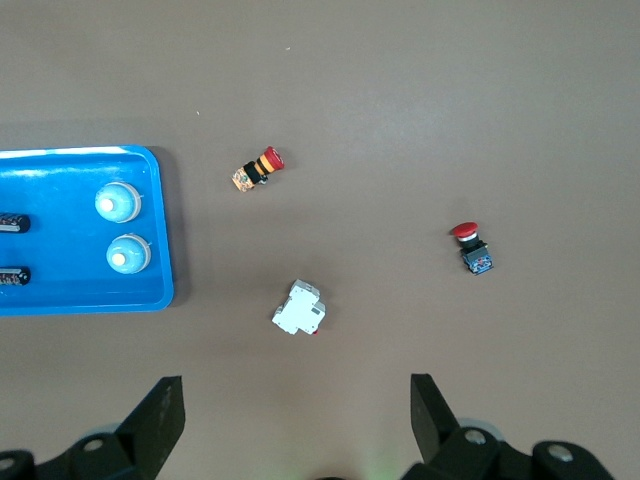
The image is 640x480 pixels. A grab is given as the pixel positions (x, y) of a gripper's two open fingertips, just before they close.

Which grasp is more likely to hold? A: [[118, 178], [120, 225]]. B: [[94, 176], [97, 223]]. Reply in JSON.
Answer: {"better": "A", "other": "slips"}

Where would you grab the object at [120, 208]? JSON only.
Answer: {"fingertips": [[114, 175], [128, 227]]}

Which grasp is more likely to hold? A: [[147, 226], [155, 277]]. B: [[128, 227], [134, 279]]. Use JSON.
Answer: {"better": "B", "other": "slips"}

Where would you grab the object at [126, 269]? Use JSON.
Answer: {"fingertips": [[118, 230], [144, 275]]}

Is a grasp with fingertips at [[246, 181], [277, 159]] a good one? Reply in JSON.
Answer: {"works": false, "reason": "too_narrow"}

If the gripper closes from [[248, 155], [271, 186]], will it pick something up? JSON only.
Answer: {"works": true}

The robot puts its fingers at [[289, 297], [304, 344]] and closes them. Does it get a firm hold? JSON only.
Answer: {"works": false, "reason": "finger_hits_object"}

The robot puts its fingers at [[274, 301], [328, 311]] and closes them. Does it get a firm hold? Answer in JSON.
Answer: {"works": true}

